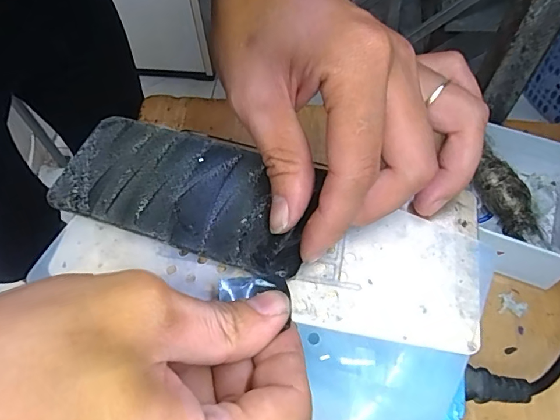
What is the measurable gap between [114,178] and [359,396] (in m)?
0.152

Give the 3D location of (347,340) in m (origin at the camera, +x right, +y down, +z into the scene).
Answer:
(0.028, 0.054, 0.185)

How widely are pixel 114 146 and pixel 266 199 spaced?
0.286ft

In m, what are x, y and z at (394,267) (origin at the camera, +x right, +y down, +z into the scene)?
(0.051, 0.026, 0.199)

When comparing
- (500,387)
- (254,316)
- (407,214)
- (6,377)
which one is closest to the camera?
(6,377)

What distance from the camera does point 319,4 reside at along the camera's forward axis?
173 mm

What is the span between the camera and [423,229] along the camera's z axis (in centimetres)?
20.8

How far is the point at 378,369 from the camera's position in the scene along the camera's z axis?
0.181 m

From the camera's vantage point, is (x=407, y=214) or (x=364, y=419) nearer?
(x=364, y=419)

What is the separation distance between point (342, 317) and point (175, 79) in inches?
51.43

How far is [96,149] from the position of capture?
0.761 feet

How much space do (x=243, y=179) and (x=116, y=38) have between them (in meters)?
0.485

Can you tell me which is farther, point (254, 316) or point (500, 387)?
point (500, 387)

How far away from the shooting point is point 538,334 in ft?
1.022

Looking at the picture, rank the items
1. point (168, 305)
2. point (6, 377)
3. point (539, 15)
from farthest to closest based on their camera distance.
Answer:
point (539, 15) → point (168, 305) → point (6, 377)

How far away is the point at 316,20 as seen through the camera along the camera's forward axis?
17.0 centimetres

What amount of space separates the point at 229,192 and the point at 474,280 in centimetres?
11.8

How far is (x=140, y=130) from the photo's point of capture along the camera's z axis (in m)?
0.238

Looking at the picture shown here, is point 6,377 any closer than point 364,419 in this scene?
Yes

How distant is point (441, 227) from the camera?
0.681 ft

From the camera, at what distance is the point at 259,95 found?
0.623ft

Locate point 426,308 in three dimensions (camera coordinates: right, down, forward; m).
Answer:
(0.063, 0.042, 0.190)

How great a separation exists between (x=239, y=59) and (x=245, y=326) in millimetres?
110
